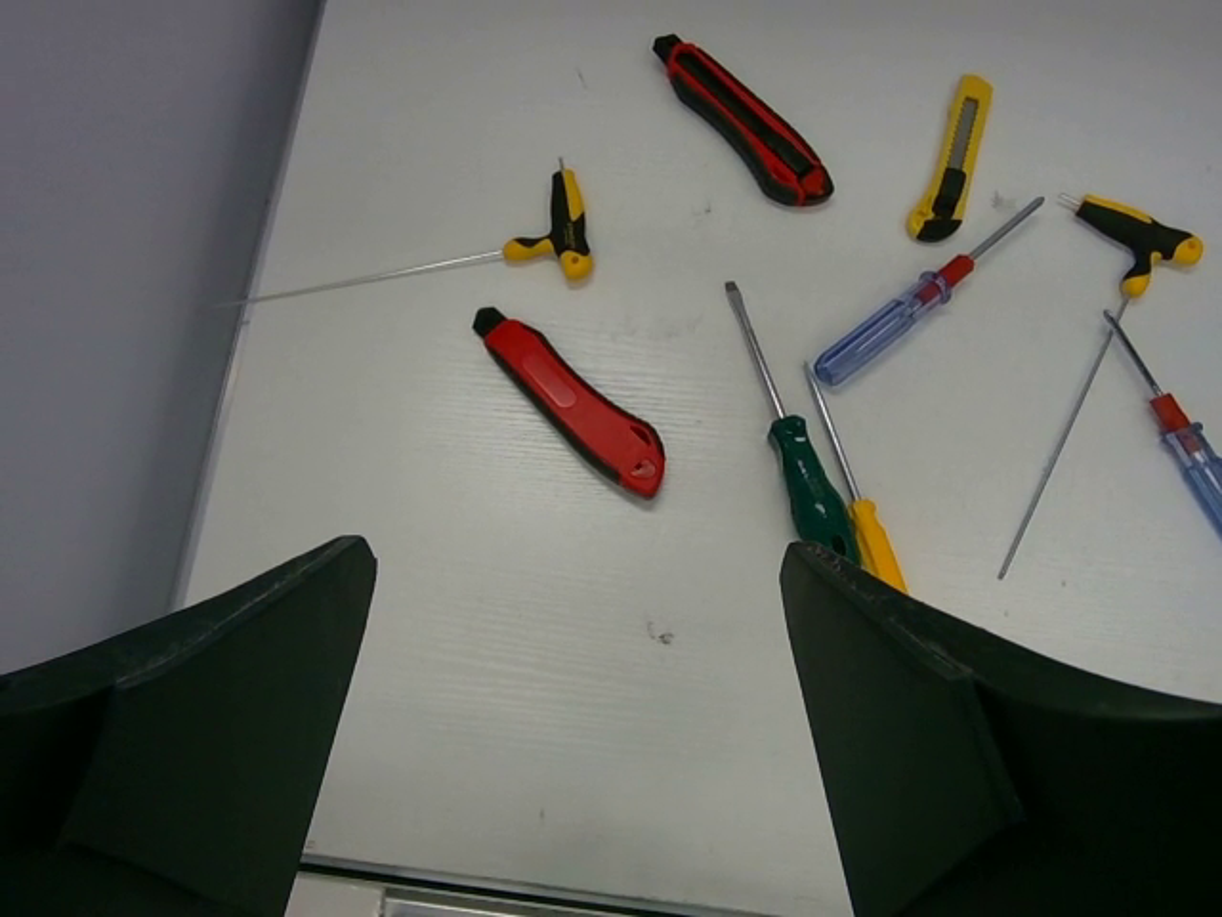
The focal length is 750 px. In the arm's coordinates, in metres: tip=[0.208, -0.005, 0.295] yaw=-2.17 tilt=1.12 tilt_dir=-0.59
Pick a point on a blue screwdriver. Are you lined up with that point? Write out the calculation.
Blue screwdriver: at (898, 325)
Spot straight below the gripper: (604, 620)
Offset right in the image ≈ 0.178 m
Offset up in the image ≈ 0.174 m
Image right, in the arm's axes = (cos(yaw), sin(yaw)) = (cos(-2.17), sin(-2.17)) = (-0.564, -0.826)
Image up, in the arm's axes = (-sin(yaw), cos(yaw)) = (0.826, -0.564)
Move = offset right × image right + offset up × image up = 0.178 × (-0.564, -0.826) + 0.174 × (0.826, -0.564) = (0.043, -0.245) m
Target = tip + move = (0.208, -0.005) + (0.043, -0.245) = (0.251, -0.250) m
Distance to move = √(0.043² + (-0.245)²) = 0.249 m
Lined up (within 0.02 m)? 0.249 ≥ 0.02, so no
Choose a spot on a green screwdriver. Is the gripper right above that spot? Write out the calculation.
Green screwdriver: at (812, 488)
Spot straight below the gripper: (604, 620)
Offset right in the image ≈ 0.117 m
Offset up in the image ≈ 0.071 m
Image right, in the arm's axes = (cos(yaw), sin(yaw)) = (cos(-2.17), sin(-2.17)) = (-0.564, -0.826)
Image up, in the arm's axes = (-sin(yaw), cos(yaw)) = (0.826, -0.564)
Move = offset right × image right + offset up × image up = 0.117 × (-0.564, -0.826) + 0.071 × (0.826, -0.564) = (-0.007, -0.137) m
Target = tip + move = (0.208, -0.005) + (-0.007, -0.137) = (0.201, -0.142) m
Distance to move = √((-0.007)² + (-0.137)²) = 0.137 m
Lined up (within 0.02 m)? 0.137 ≥ 0.02, so no
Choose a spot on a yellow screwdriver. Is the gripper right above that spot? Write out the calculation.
Yellow screwdriver: at (877, 541)
Spot straight below the gripper: (604, 620)
Offset right in the image ≈ 0.154 m
Offset up in the image ≈ 0.042 m
Image right, in the arm's axes = (cos(yaw), sin(yaw)) = (cos(-2.17), sin(-2.17)) = (-0.564, -0.826)
Image up, in the arm's axes = (-sin(yaw), cos(yaw)) = (0.826, -0.564)
Move = offset right × image right + offset up × image up = 0.154 × (-0.564, -0.826) + 0.042 × (0.826, -0.564) = (-0.052, -0.151) m
Target = tip + move = (0.208, -0.005) + (-0.052, -0.151) = (0.156, -0.156) m
Distance to move = √((-0.052)² + (-0.151)²) = 0.160 m
Lined up (within 0.02 m)? 0.160 ≥ 0.02, so no
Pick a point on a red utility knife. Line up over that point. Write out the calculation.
Red utility knife: at (569, 402)
Spot straight below the gripper: (604, 620)
Offset right in the image ≈ -0.021 m
Offset up in the image ≈ 0.124 m
Image right, in the arm's axes = (cos(yaw), sin(yaw)) = (cos(-2.17), sin(-2.17)) = (-0.564, -0.826)
Image up, in the arm's axes = (-sin(yaw), cos(yaw)) = (0.826, -0.564)
Move = offset right × image right + offset up × image up = -0.021 × (-0.564, -0.826) + 0.124 × (0.826, -0.564) = (0.114, -0.053) m
Target = tip + move = (0.208, -0.005) + (0.114, -0.053) = (0.322, -0.058) m
Distance to move = √(0.114² + (-0.053)²) = 0.126 m
Lined up before the move (within 0.02 m)? 0.126 ≥ 0.02, so no
